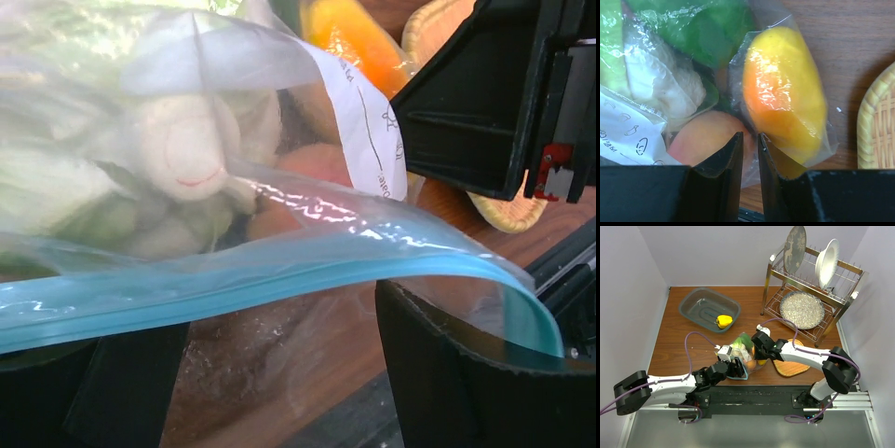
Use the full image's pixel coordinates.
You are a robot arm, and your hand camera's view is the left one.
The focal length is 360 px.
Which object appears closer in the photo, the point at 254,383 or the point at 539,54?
the point at 539,54

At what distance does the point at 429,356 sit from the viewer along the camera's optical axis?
0.296ft

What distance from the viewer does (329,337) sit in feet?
0.704

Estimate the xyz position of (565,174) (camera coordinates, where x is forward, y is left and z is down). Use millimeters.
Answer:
(114, -83, -17)

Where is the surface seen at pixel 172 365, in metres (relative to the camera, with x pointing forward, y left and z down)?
(0.126, 0.046, 0.048)

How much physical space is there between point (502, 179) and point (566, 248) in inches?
13.04

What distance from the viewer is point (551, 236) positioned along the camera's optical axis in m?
0.371

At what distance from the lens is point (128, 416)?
0.306 feet

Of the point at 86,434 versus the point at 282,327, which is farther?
the point at 282,327

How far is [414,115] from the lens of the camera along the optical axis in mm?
152

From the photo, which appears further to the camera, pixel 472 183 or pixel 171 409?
pixel 171 409

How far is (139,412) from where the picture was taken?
0.326 ft

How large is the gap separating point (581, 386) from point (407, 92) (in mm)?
133

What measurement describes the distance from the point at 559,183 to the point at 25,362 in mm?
148

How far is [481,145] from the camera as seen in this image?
0.137m

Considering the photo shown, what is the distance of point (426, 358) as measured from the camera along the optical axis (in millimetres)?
93

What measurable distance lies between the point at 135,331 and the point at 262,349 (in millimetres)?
107
